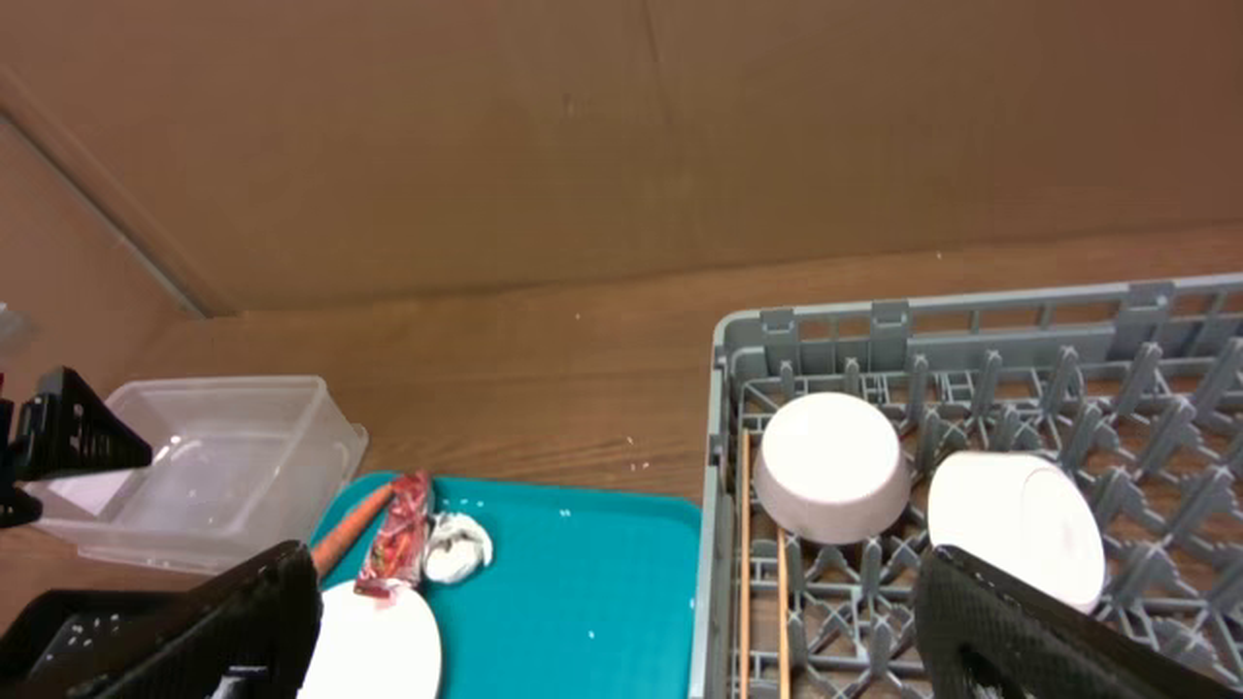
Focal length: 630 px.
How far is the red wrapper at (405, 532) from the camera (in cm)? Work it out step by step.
Physical size ≈ 11.8 cm
Edges: (381, 597), (427, 476)
Size in pixels = √((427 - 381)² + (597 - 476)²) = 129 px
Depth = focal length · physical size / size in pixels = 630 · 11.8 / 129 = 57.6 cm
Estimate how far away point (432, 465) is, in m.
0.683
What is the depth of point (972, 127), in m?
0.604
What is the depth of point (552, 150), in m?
0.699
